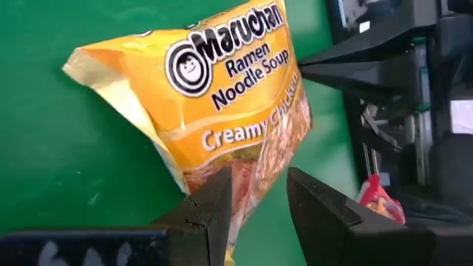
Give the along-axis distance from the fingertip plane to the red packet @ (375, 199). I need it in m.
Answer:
0.168 m.
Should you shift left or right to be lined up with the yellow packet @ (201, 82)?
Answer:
Left.
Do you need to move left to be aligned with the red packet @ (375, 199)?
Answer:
No.
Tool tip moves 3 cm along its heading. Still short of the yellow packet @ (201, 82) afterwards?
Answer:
No.
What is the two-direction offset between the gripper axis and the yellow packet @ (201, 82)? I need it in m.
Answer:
0.027 m left, 0.041 m up.
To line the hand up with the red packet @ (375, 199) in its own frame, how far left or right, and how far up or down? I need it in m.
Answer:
0.168 m right, 0.130 m down.
